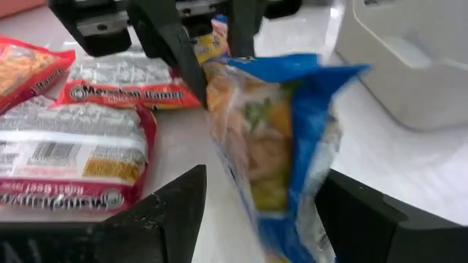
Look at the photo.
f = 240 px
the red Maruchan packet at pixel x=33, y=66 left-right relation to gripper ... left
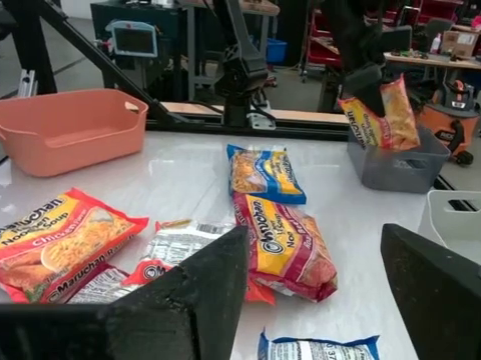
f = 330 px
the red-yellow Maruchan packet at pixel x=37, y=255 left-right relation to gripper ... left
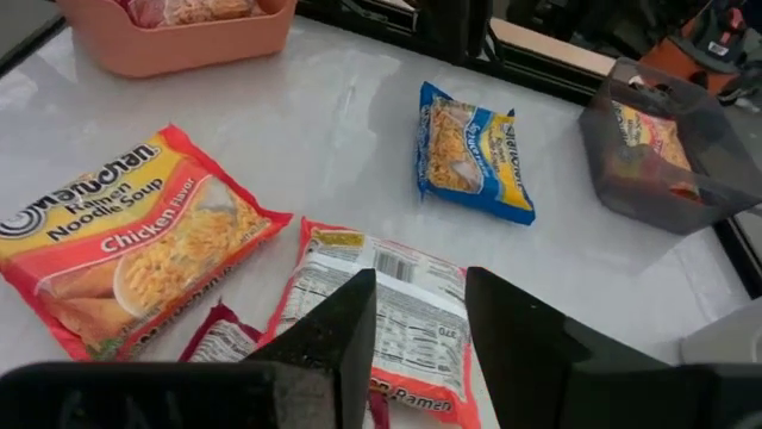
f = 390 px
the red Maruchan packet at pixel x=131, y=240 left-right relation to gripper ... left
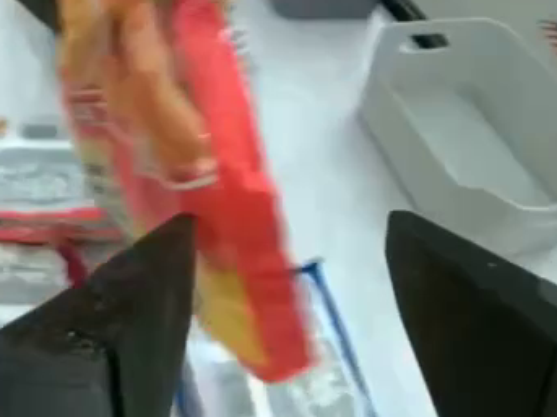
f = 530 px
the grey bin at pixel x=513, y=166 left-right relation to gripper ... right
